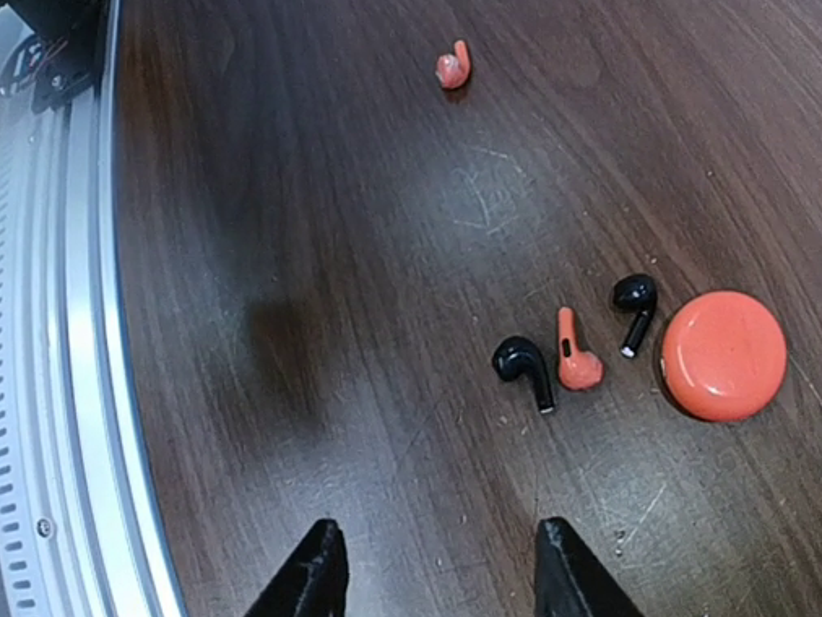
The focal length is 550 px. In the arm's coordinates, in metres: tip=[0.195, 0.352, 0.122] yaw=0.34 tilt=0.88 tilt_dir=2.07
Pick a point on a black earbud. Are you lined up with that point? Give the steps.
Black earbud: pixel (517, 358)
Going straight down, the gripper lands at: (494, 525)
Gap right in the picture: about 0.012 m
Gap up in the picture: about 0.063 m
Picture right, in the arm's axes = (cos(yaw), sin(yaw)) = (cos(0.34), sin(0.34)) = (0.943, 0.333)
Picture up, in the arm's axes = (-sin(yaw), cos(yaw)) = (-0.333, 0.943)
Move = gap right * picture right + gap up * picture up = 0.012 * (0.943, 0.333) + 0.063 * (-0.333, 0.943) = (-0.010, 0.063) m
New position = tip + move = (0.195, 0.352) + (-0.010, 0.063) = (0.185, 0.415) m
Distance to move = sqrt((-0.010)^2 + 0.063^2) = 0.064 m
Lined up (within 0.02 m)? 0.064 >= 0.02, so no
